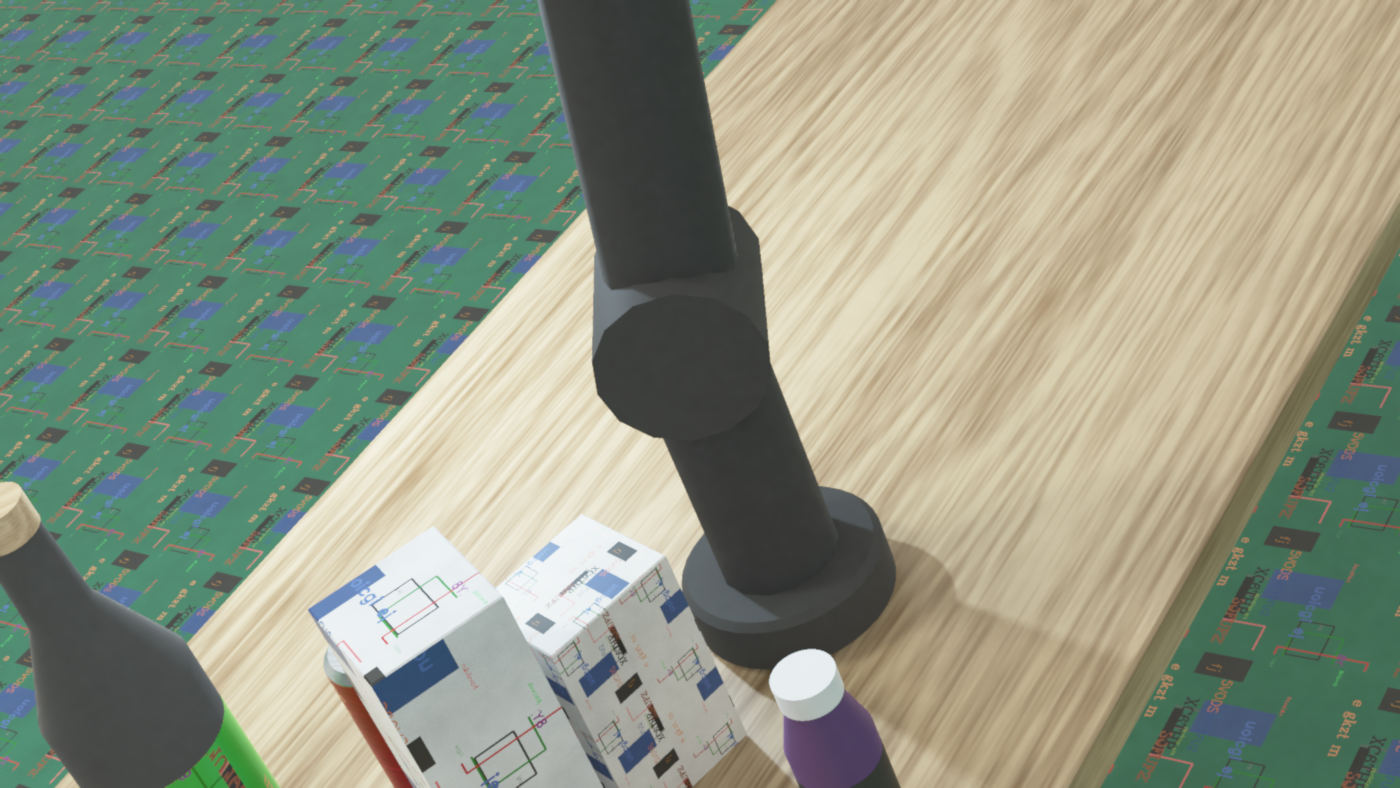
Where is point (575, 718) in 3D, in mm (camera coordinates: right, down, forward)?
(-60, 156, 1058)

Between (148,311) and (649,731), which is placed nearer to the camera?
(649,731)

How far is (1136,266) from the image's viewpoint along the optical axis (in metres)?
1.33

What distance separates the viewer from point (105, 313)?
3088 millimetres

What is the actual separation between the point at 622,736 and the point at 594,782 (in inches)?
1.94

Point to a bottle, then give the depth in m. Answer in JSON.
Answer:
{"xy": [827, 727], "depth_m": 0.958}

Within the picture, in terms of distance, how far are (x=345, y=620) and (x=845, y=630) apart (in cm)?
28.7

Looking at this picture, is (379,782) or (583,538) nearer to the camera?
(583,538)

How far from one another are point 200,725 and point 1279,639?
3.793ft

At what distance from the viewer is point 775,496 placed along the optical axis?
111.9cm

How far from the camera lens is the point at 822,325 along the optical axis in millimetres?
1391

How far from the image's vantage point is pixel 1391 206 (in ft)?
4.25

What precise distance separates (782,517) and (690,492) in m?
0.05

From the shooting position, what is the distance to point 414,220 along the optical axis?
3.01m

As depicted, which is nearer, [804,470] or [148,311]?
[804,470]

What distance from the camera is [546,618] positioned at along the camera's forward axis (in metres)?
1.05

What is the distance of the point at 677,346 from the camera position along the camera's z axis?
104.1 centimetres

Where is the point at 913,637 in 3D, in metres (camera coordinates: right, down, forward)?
(0.111, 0.126, 1.145)
